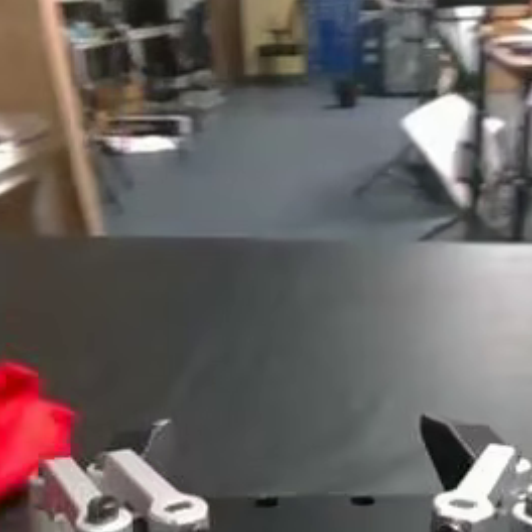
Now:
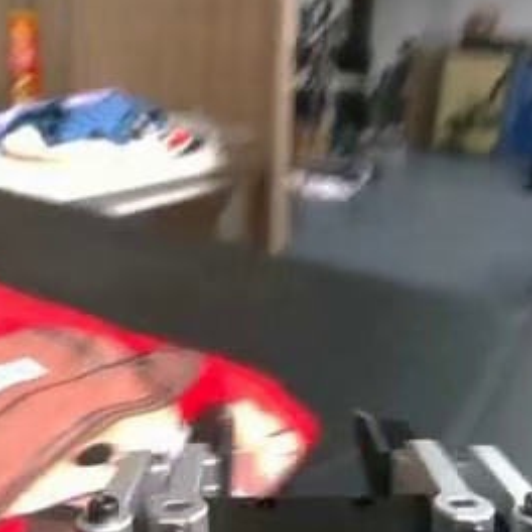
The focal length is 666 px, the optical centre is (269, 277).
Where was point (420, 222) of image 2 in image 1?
[243, 159]
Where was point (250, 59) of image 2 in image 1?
[27, 44]
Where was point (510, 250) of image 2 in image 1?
[328, 169]
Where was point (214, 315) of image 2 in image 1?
[5, 306]
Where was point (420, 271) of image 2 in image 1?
[250, 206]
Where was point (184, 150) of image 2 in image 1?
out of view
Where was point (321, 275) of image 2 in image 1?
[92, 252]
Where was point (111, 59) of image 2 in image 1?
out of view
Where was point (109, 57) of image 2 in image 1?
out of view
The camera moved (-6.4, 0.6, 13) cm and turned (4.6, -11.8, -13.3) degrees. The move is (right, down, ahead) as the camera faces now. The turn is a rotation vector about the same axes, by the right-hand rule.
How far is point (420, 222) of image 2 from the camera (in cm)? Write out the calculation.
Match in image 1: (243, 159)
Lens distortion: small
Corrected for the turn = (243, 159) rotated by (-4.6, 11.8, 13.3) degrees = (402, 225)
Parallax in x = 402 - 420 = -18 px
Pixels from centre = 402 - 269 = 133 px
Depth = (focal length * move right - pixels from centre * move ahead) / parallax = (666 * (-6.4) - 133 * 13) / (-18) = (-4262.4 - 1729) / (-18) = -5991.4 / (-18) = 332.9 cm
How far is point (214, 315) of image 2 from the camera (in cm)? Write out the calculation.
Match in image 1: (5, 306)
Lens distortion: small
Corrected for the turn = (5, 306) rotated by (-4.6, 11.8, 13.3) degrees = (146, 313)
Parallax in x = 146 - 214 = -68 px
Pixels from centre = 146 - 269 = -123 px
Depth = (focal length * move right - pixels from centre * move ahead) / parallax = (666 * (-6.4) - (-123) * 13) / (-68) = (-4262.4 - (-1599)) / (-68) = -2663.4 / (-68) = 39.2 cm
